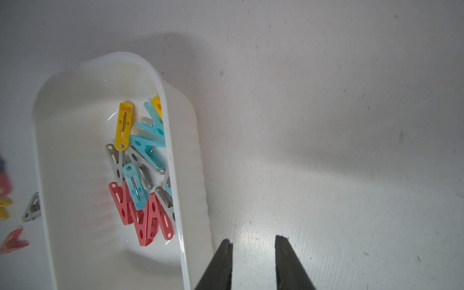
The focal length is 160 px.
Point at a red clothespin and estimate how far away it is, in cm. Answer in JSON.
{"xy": [119, 192], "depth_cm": 21.0}
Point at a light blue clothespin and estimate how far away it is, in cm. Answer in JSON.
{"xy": [139, 194], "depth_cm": 19.4}
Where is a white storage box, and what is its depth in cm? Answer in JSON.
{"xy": [99, 258], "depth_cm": 19.2}
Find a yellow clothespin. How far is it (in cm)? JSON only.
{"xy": [124, 115], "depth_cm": 19.7}
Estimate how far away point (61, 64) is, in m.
0.230
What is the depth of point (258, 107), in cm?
17.0
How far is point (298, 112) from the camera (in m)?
0.162
